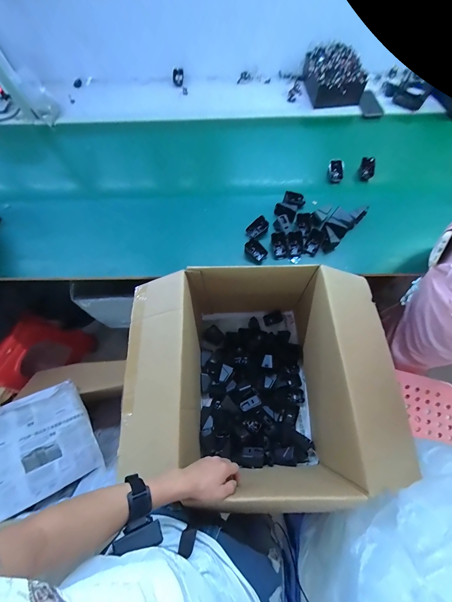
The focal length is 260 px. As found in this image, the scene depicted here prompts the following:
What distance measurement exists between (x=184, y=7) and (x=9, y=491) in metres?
1.932

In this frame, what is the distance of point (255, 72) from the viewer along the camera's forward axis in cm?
109.7

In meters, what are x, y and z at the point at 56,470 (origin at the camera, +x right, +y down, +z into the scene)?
(-0.598, 0.598, 0.905)

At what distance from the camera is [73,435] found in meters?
0.949

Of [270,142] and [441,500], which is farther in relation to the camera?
[270,142]

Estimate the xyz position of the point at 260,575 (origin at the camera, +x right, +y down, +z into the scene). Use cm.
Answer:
(6.5, 51.8, 48.2)

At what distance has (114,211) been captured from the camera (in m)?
1.103

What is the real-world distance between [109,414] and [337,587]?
1.004 meters

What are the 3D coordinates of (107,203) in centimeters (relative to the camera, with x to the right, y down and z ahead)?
(-49.4, -40.4, 107.3)

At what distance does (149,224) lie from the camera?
1.247 metres

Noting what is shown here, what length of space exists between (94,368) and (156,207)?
774 mm

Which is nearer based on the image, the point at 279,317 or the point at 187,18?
the point at 279,317

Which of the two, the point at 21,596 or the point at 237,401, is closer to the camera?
the point at 21,596

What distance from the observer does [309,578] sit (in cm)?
65.5

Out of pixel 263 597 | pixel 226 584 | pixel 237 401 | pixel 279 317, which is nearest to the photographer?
pixel 226 584

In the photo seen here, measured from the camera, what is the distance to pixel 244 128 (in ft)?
3.717

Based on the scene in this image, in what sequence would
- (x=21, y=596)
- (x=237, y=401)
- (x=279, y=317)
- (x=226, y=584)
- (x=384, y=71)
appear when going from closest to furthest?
(x=21, y=596) < (x=226, y=584) < (x=237, y=401) < (x=279, y=317) < (x=384, y=71)

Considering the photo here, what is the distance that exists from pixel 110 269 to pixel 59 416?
2.140 ft

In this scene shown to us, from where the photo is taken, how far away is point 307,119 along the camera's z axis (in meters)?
1.082

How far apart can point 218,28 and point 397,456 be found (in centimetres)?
156.9

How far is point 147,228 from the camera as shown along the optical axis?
1.262 m

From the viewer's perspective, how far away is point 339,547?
0.541 metres

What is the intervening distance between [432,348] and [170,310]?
0.732 m
